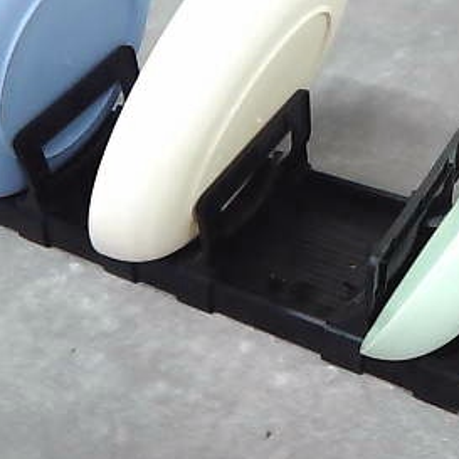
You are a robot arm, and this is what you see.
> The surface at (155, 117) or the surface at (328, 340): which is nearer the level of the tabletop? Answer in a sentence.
It's the surface at (328, 340).
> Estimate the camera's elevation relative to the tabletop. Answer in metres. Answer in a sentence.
It's 0.314 m up.
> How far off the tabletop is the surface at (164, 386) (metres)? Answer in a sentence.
Its height is 0.000 m.
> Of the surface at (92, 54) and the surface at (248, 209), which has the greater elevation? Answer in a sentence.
It's the surface at (92, 54).
